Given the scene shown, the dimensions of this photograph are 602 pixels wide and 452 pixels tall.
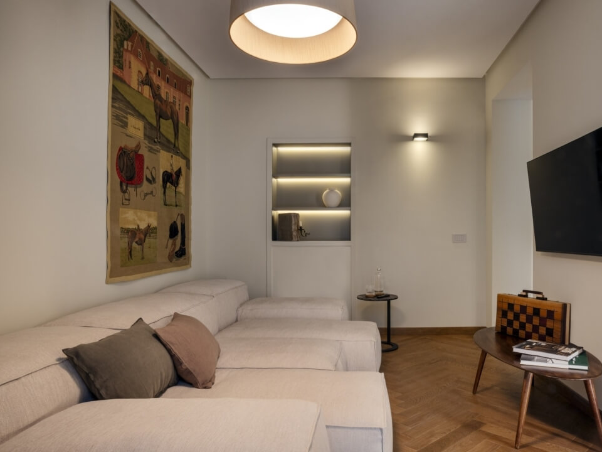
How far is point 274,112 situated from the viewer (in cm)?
495

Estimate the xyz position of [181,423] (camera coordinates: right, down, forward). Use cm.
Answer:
(-32, 54, 121)

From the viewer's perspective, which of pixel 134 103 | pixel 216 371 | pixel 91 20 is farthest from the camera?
pixel 134 103

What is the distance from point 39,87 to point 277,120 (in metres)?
2.87

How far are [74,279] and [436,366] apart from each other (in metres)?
2.83

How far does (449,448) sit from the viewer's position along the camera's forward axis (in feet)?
7.32

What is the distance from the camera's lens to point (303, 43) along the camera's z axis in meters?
2.15

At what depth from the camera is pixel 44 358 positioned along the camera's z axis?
1.60 meters

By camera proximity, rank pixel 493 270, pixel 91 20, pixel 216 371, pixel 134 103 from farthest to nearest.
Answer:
pixel 493 270 → pixel 134 103 → pixel 91 20 → pixel 216 371

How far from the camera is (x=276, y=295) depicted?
193 inches

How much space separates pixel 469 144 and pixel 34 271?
14.0 ft

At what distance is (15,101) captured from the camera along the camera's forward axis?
2.17m

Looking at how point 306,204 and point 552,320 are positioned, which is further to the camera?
point 306,204

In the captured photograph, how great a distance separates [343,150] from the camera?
507cm

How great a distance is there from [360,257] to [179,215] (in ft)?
6.51

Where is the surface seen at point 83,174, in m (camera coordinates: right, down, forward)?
(-1.30, -0.31, 2.68)

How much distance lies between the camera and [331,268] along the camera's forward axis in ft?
15.8

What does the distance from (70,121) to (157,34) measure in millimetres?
1488

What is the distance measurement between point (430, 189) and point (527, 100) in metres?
1.36

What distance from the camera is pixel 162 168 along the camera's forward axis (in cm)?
374

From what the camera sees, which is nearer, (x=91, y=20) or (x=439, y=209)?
(x=91, y=20)

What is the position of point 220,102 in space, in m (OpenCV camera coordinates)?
(-0.91, -1.40, 5.00)

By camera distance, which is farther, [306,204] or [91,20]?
[306,204]
